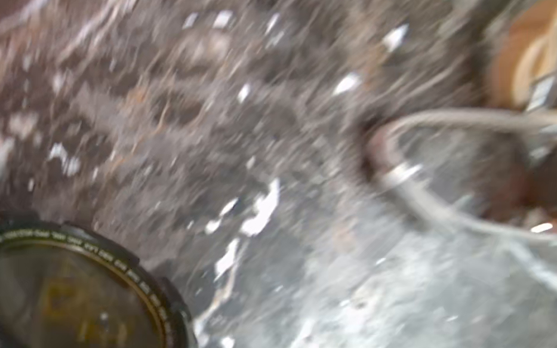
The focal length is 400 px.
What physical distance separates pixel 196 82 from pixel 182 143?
23 mm

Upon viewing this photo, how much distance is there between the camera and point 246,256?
15.2 centimetres

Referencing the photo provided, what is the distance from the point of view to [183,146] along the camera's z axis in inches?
5.89

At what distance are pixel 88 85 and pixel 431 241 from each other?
0.468 ft

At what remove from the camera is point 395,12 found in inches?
7.15

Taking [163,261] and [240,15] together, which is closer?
[163,261]

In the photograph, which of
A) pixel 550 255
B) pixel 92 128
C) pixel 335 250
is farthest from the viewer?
pixel 550 255

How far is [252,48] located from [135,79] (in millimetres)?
47

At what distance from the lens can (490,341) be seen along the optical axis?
0.175 m

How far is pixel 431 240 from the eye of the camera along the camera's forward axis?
0.173m

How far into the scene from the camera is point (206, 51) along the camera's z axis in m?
0.157

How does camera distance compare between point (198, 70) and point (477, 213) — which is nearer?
point (198, 70)

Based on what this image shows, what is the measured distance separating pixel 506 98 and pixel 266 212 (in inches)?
3.80

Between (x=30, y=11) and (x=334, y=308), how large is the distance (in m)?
0.157

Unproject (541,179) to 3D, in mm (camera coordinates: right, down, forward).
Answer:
(94, 2, 181)

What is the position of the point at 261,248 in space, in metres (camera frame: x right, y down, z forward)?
(-0.008, 0.026, 0.154)

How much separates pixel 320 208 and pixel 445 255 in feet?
0.168

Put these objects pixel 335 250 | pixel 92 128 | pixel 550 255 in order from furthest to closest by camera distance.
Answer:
pixel 550 255 → pixel 335 250 → pixel 92 128

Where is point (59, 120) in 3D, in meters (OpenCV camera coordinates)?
(-0.082, -0.019, 0.137)

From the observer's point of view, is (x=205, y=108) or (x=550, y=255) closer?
(x=205, y=108)

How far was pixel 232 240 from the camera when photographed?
0.495ft

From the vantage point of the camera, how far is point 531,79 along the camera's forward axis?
17.0 centimetres

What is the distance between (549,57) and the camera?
16.8cm
